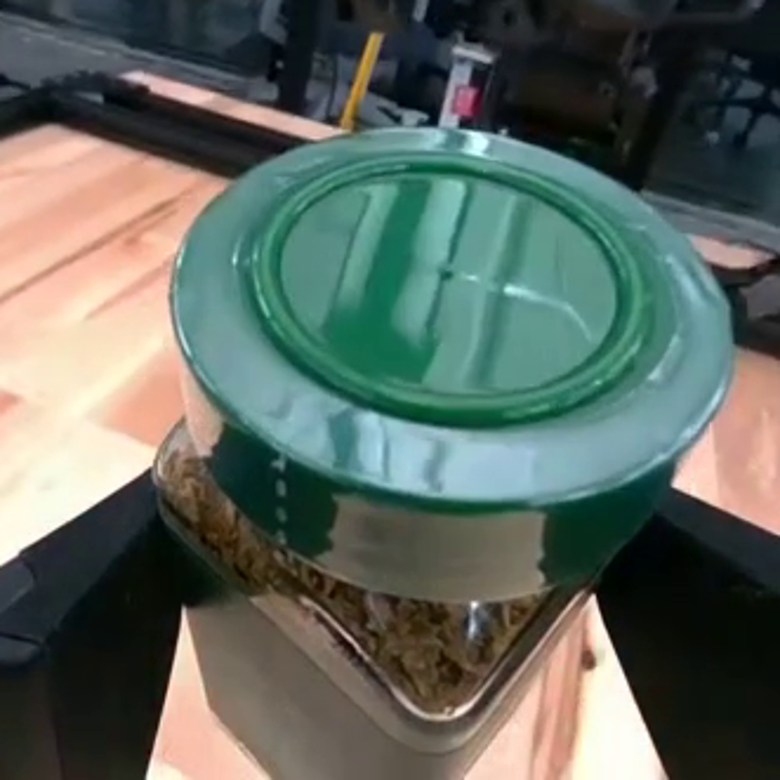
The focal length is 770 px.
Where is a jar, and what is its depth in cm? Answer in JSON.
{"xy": [448, 309], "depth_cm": 7.2}
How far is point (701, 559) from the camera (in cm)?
7.3
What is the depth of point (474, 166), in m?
0.084
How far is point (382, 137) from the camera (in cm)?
8.8
